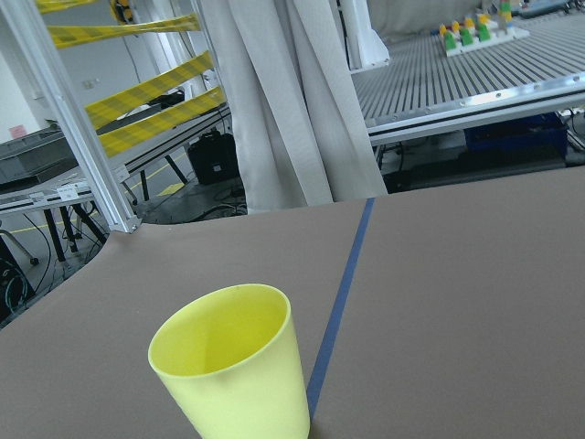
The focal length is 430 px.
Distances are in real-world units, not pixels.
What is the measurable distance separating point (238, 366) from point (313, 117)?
92.9 centimetres

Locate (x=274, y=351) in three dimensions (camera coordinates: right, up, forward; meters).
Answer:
(-0.009, -0.062, 0.204)

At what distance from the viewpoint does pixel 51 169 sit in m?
1.739

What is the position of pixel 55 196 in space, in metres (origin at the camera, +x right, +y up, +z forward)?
(-0.864, 0.094, 1.544)

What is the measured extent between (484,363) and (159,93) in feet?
6.144

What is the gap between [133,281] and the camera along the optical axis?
520 mm

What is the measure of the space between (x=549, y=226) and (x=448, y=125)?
721 mm

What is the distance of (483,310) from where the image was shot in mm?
310

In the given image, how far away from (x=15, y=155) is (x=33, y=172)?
0.085 meters

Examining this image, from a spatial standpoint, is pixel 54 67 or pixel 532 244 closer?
pixel 532 244

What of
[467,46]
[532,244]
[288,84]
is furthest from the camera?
[467,46]

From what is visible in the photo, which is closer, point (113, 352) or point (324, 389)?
point (324, 389)

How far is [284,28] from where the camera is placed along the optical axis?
3.283 ft

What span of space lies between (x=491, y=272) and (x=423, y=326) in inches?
3.30

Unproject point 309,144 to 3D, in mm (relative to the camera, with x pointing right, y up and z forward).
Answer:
(41, 193, 1055)

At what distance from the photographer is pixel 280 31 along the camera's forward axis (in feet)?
3.252

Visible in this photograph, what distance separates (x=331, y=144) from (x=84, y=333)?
774 mm

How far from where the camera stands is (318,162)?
3.512ft

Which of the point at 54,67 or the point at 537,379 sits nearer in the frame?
the point at 537,379

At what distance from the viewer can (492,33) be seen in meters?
1.674

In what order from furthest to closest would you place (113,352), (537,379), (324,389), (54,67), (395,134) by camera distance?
(395,134)
(54,67)
(113,352)
(324,389)
(537,379)

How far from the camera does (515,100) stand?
3.202ft

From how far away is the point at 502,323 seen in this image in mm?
294
